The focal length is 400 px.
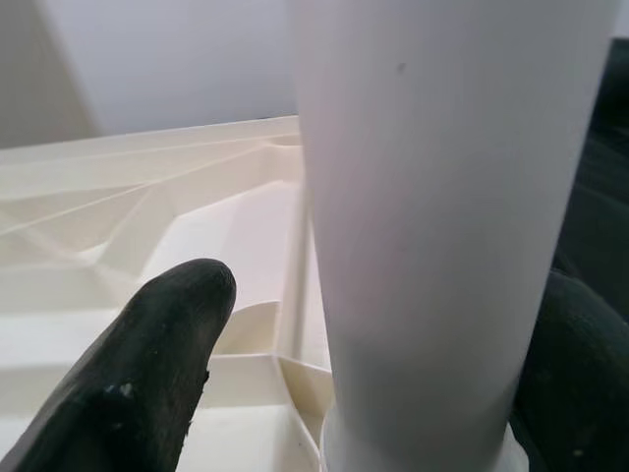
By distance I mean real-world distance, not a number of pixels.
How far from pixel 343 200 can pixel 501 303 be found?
27 mm

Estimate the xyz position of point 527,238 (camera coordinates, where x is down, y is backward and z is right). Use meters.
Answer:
(0.001, -0.053, 0.029)

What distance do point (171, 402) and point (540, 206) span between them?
0.207 feet

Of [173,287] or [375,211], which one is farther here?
[173,287]

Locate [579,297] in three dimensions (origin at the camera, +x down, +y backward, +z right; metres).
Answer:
(0.012, -0.068, 0.046)

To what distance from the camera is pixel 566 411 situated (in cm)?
6.1

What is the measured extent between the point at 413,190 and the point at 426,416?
0.04 m

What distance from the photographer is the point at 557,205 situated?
54 millimetres

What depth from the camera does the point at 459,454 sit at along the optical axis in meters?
0.07

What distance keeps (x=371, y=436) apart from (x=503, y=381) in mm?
24

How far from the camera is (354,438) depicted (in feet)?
0.24

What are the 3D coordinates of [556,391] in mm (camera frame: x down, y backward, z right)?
(26, -63, 39)

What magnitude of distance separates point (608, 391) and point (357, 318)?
3.8cm

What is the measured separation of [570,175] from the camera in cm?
5.3

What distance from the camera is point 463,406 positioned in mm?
63

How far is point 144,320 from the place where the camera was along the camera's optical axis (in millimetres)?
67

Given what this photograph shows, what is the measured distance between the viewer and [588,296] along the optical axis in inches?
2.70

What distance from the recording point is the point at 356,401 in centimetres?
6.8
